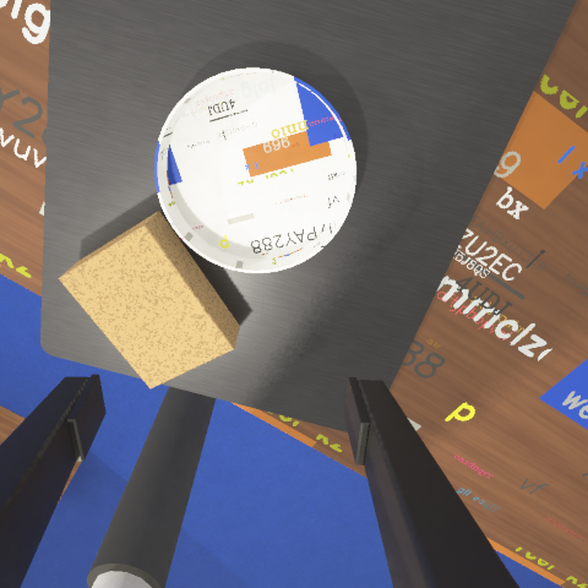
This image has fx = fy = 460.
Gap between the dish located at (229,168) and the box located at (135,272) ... 1.0 cm
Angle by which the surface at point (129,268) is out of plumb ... 90°
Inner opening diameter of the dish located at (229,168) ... 13.0 cm
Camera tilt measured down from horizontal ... 64°
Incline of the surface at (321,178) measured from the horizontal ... 0°
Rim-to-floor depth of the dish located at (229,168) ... 2.0 cm
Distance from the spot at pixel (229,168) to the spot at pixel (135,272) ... 10.0 cm
